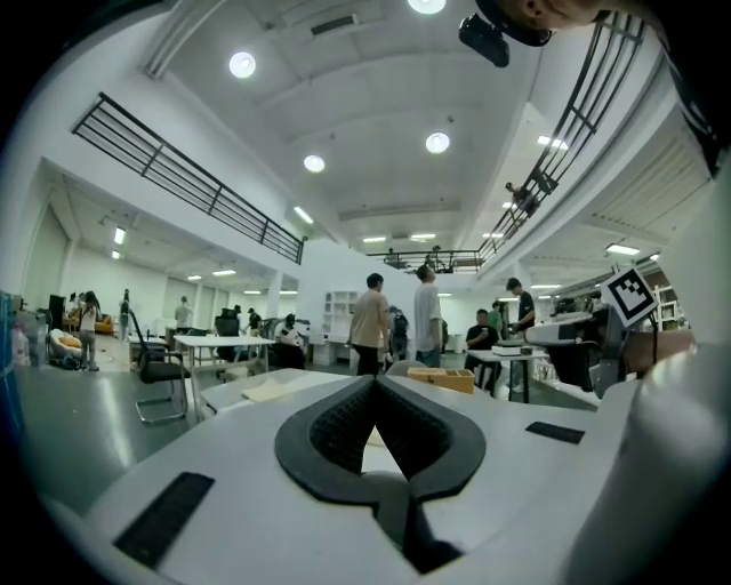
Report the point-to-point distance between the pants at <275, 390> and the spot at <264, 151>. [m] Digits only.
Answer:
5.78
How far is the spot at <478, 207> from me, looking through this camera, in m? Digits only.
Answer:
5.06
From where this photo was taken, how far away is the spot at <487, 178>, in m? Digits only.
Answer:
3.94
